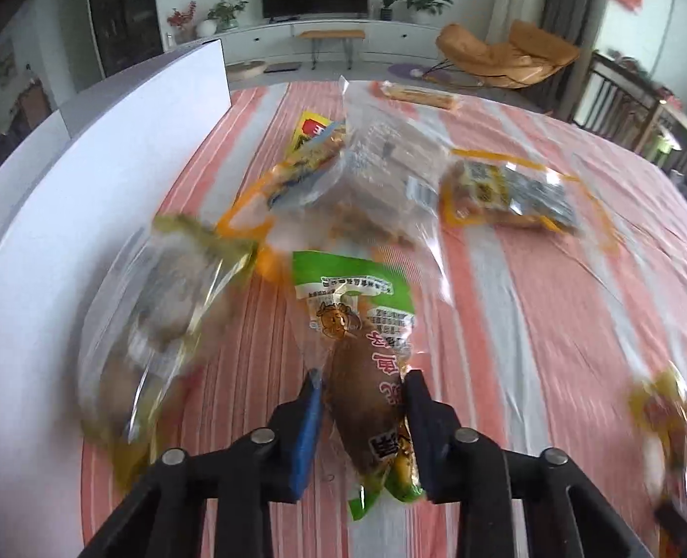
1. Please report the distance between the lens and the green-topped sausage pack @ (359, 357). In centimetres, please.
10.9
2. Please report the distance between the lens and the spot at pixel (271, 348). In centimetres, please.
14.4
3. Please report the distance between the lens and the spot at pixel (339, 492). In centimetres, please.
10.5
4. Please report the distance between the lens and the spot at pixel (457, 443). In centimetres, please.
7.0
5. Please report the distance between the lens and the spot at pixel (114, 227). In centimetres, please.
15.7
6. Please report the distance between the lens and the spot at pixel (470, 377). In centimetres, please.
13.4
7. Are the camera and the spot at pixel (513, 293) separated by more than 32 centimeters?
No
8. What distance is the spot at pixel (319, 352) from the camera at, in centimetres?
11.6
